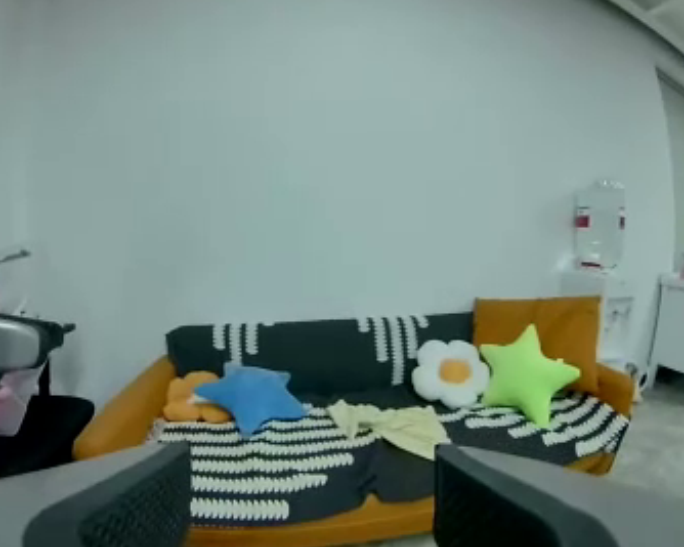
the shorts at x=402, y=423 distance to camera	92.9 centimetres.
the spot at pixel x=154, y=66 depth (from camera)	105.1 centimetres.
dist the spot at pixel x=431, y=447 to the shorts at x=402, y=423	14.6 centimetres.
